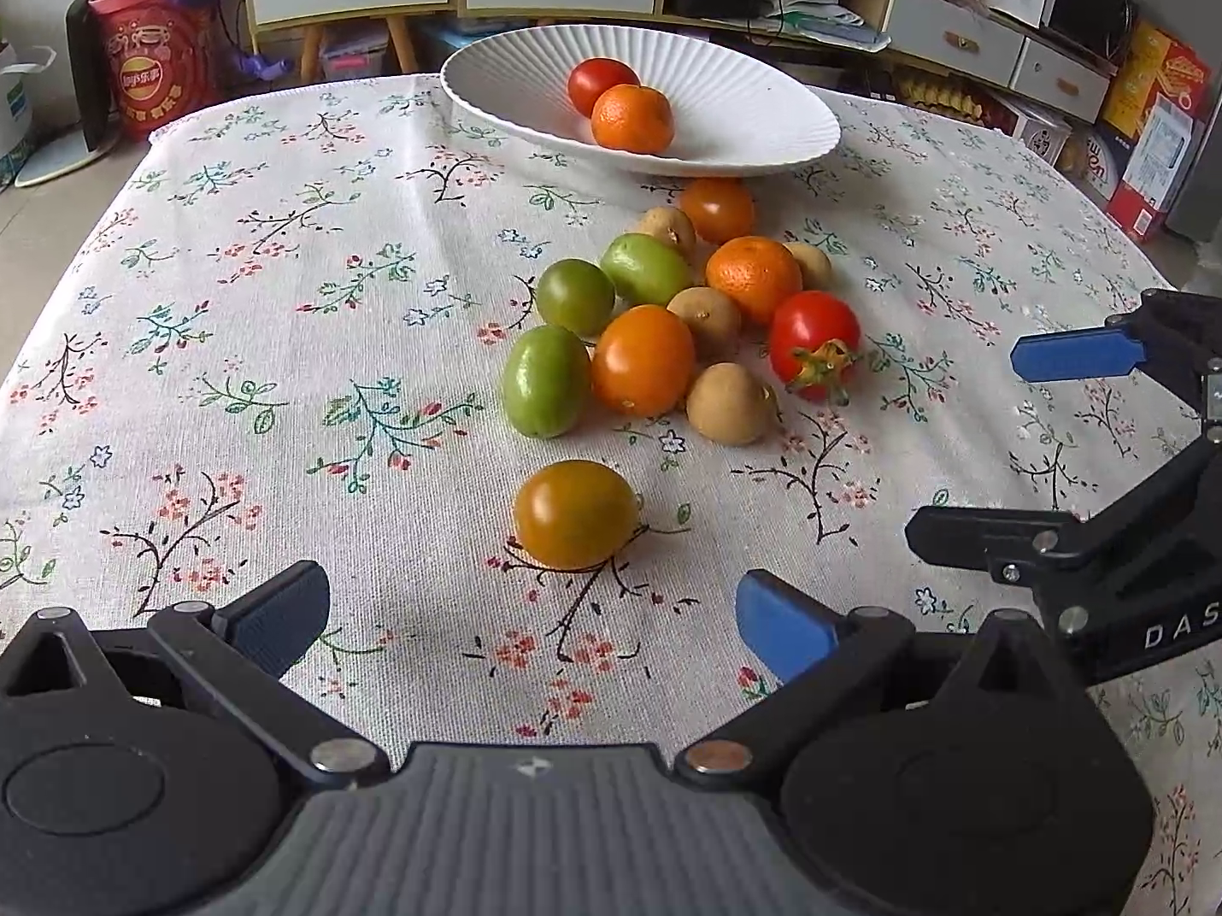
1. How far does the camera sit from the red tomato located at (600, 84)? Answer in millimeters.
In camera coordinates, the red tomato located at (600, 84) has a depth of 291 millimeters.
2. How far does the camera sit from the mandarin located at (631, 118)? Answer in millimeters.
In camera coordinates, the mandarin located at (631, 118) has a depth of 260 millimeters.
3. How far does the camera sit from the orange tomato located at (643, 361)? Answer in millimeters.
In camera coordinates, the orange tomato located at (643, 361) has a depth of 180 millimeters.
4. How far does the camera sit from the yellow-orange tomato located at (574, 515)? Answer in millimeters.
In camera coordinates, the yellow-orange tomato located at (574, 515) has a depth of 147 millimeters.
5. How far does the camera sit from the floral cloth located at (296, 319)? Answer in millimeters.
In camera coordinates, the floral cloth located at (296, 319) has a depth of 216 millimeters.
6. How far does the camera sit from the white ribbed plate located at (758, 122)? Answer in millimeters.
In camera coordinates, the white ribbed plate located at (758, 122) has a depth of 297 millimeters.
